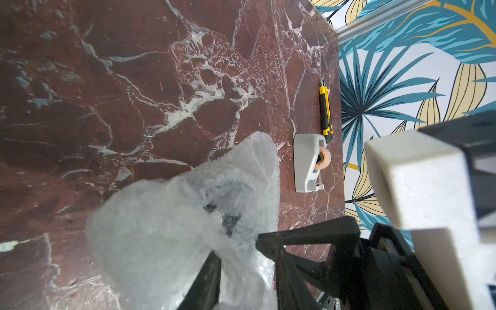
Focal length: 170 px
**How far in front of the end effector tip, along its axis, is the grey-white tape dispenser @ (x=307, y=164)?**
24.8 cm

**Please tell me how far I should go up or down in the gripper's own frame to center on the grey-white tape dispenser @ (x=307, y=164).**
Down 9.0 cm

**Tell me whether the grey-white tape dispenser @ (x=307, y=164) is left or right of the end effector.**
Right

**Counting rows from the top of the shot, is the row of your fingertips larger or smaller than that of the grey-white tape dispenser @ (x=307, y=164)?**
Larger

